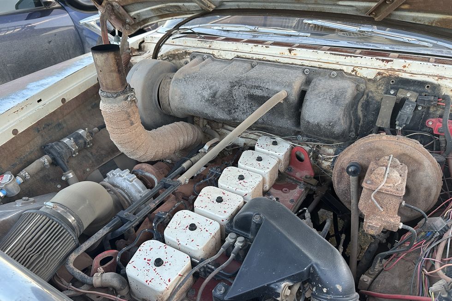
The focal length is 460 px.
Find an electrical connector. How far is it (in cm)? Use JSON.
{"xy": [434, 225], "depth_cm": 104.9}
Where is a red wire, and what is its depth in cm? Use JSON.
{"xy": [396, 296], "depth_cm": 99.9}
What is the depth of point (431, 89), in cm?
123.0
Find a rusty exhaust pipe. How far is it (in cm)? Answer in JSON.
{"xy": [109, 67], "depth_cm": 110.5}
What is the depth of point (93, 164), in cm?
158.5
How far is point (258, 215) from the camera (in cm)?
106.8
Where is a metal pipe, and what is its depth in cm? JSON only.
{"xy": [354, 214], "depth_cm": 115.4}
